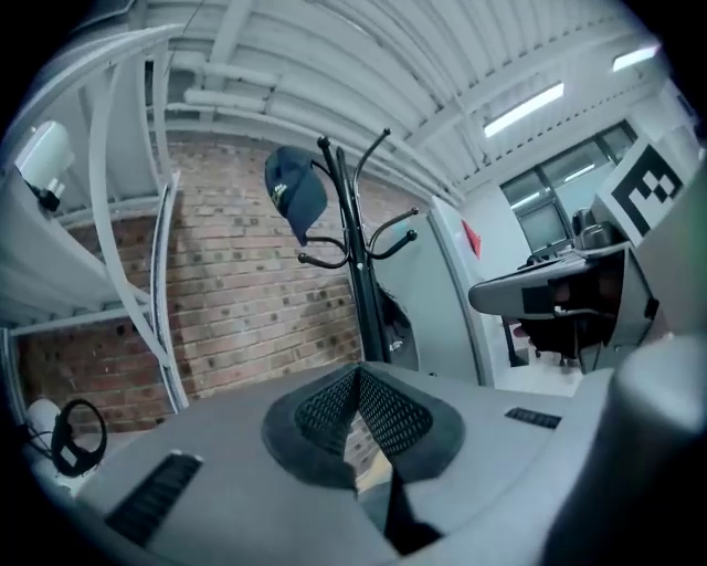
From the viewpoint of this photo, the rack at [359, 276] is 35.2 cm away.
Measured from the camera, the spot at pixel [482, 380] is 41.2 cm away.
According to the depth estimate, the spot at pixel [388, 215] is 145.3 cm from the camera.
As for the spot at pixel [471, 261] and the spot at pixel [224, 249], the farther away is the spot at pixel [224, 249].
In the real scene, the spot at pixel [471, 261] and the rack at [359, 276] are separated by 41.2 cm, point to point.
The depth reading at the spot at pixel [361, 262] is 35.2 cm.
